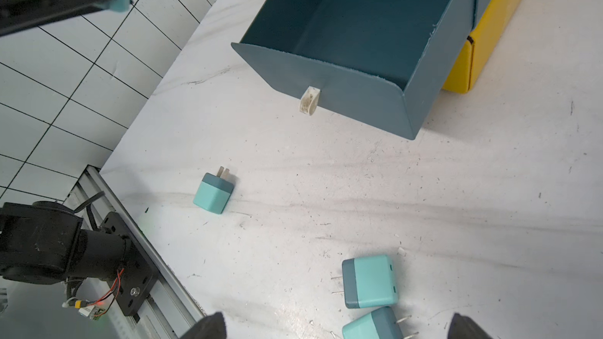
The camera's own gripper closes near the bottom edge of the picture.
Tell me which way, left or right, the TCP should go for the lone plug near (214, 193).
left

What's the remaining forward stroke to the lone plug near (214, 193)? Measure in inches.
9.8

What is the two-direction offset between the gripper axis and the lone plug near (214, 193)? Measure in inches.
6.8 to the left, then 3.2 down

